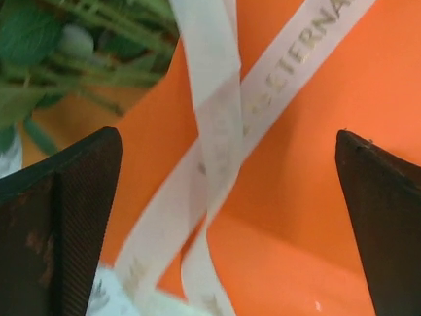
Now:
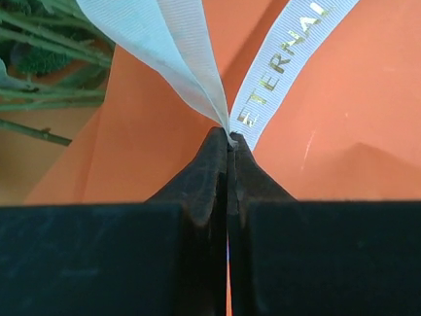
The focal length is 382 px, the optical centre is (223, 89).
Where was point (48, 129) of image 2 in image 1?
[117, 103]
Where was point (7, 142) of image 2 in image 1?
[85, 112]
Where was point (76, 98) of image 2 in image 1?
[143, 81]
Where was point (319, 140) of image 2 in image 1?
hidden
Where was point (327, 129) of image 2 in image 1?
hidden
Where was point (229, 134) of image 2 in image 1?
moved
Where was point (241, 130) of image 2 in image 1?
moved
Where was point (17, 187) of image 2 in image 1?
hidden
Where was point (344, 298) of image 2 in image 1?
on the gripper
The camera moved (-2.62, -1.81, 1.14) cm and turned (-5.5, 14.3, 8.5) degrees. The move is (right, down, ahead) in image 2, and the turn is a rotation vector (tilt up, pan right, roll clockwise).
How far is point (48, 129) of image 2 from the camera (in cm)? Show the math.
In image 1: (117, 103)
Lens distortion: small
Corrected for the turn = (117, 103) rotated by (5.5, -14.3, -8.5) degrees = (6, 91)
Parallax in x = 6 - 48 = -42 px
Pixels from centre = 6 - 223 = -217 px
Depth = (focal length · move right - pixels from centre · move ahead) / parallax = (382 · (-2.62) - (-217) · 1.14) / (-42) = (-1000.84 - (-247.38)) / (-42) = -753.46 / (-42) = 17.9 cm
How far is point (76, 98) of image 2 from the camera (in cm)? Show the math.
In image 1: (143, 81)
Lens distortion: small
Corrected for the turn = (143, 81) rotated by (5.5, -14.3, -8.5) degrees = (32, 62)
Parallax in x = 32 - 76 = -44 px
Pixels from centre = 32 - 223 = -191 px
Depth = (focal length · move right - pixels from centre · move ahead) / parallax = (382 · (-2.62) - (-191) · 1.14) / (-44) = (-1000.84 - (-217.74)) / (-44) = -783.1 / (-44) = 17.8 cm
